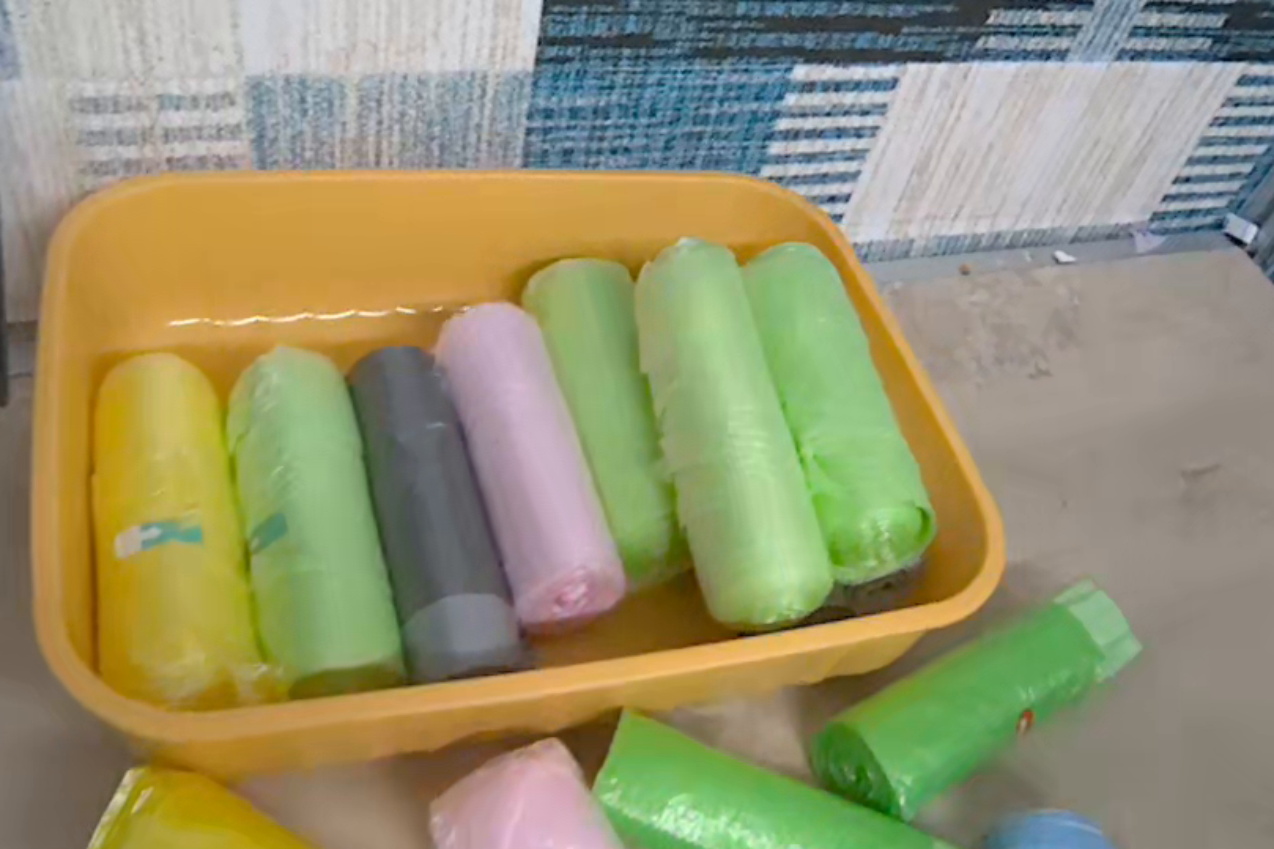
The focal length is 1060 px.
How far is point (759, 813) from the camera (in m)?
0.36
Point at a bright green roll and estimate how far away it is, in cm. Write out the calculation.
Position in the image: (303, 485)
Edges: (248, 531), (372, 510)
Apparent size = sqrt((372 - 248)^2 + (531 - 510)^2) = 126 px
Physical size ≈ 4.4 cm
Distance from the camera = focal length * physical size / apparent size = 1060 * 4.4 / 126 = 37.0 cm
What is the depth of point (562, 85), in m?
0.49
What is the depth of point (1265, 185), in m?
0.72
